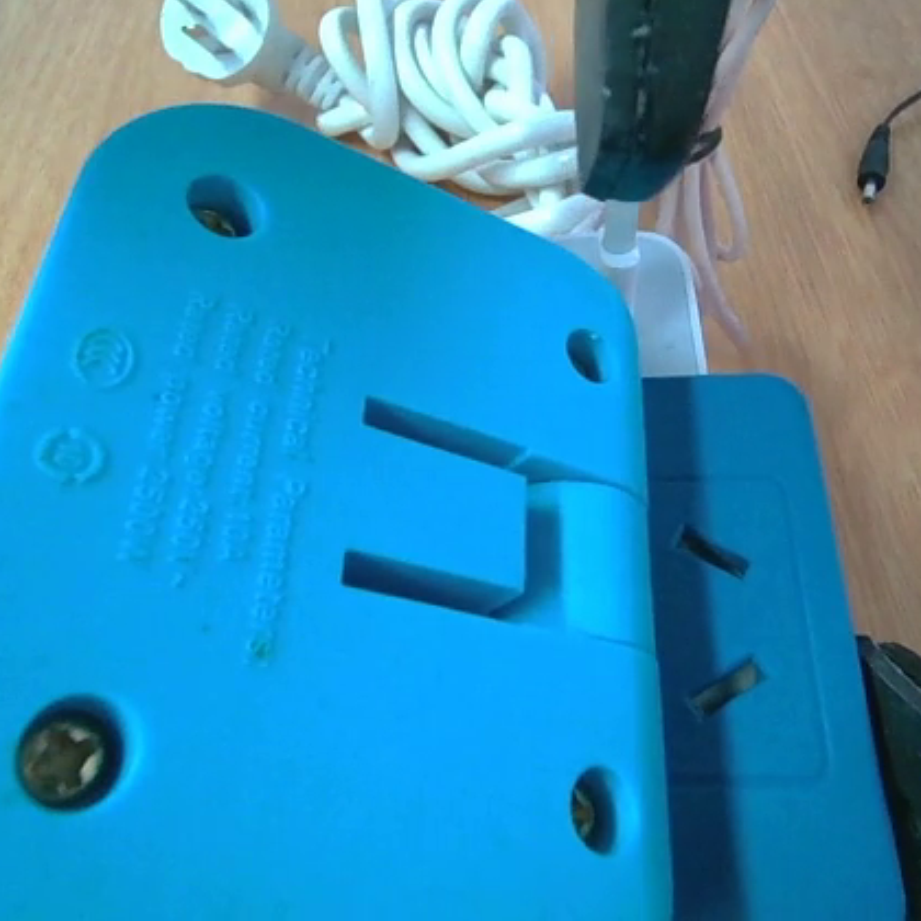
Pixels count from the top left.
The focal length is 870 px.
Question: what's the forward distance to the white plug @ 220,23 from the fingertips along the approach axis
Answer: Approx. 0.204 m.

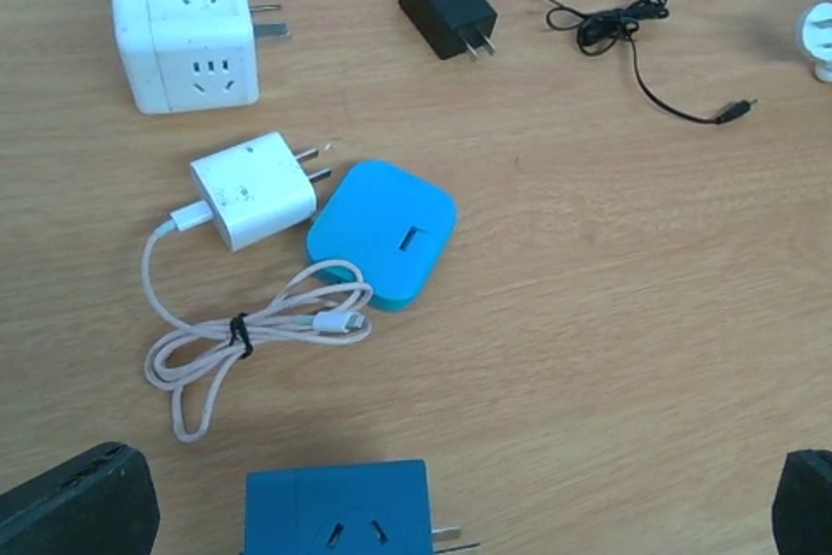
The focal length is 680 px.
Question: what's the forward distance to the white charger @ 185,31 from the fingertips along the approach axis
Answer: Approx. 0.231 m.

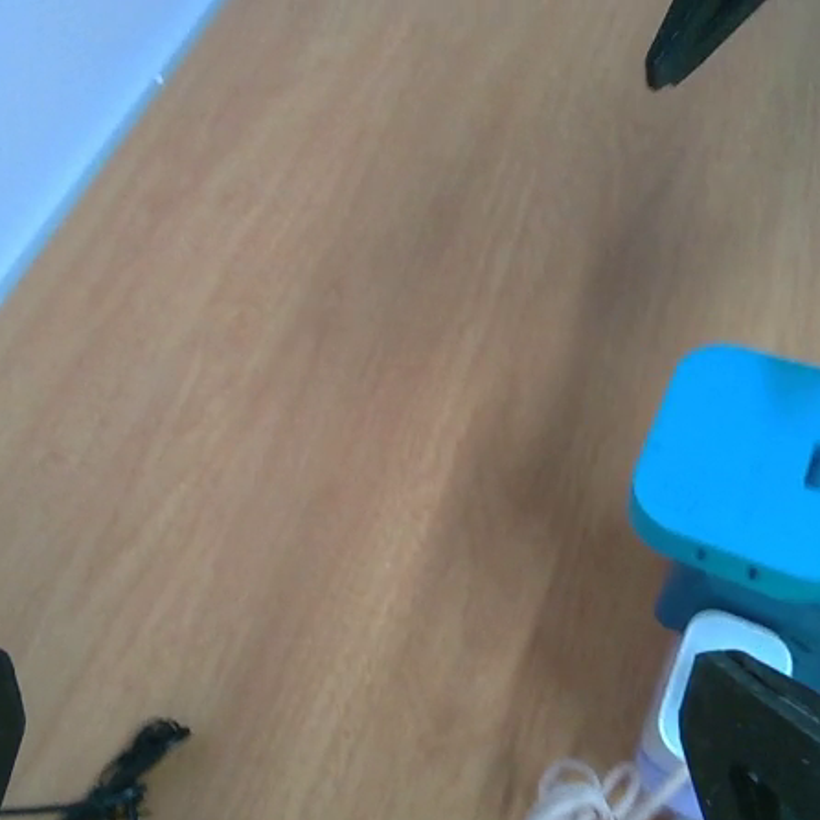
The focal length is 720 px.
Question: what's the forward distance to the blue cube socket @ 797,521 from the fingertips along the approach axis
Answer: Approx. 0.082 m.

